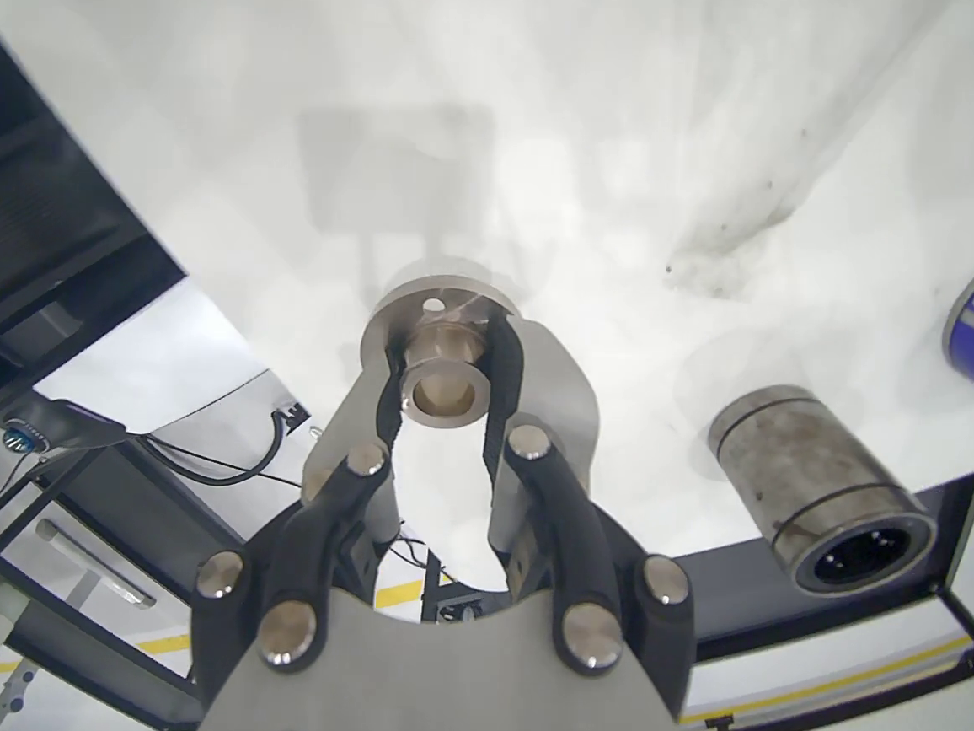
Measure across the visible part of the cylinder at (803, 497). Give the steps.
True span ≈ 4.9 cm
Edge pixels: (758, 527), (871, 453)
Apparent span = √((871 - 758)² + (527 - 453)²) = 135 px
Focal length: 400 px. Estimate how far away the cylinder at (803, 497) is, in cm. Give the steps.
Distance = focal length × true span / apparent span = 400 × 4.9 / 135 = 14.5 cm
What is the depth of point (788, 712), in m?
1.60
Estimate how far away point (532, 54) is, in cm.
12.1
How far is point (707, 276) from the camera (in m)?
0.15
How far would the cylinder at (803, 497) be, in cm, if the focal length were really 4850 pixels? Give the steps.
Distance = focal length × true span / apparent span = 4850 × 4.9 / 135 = 176.0 cm
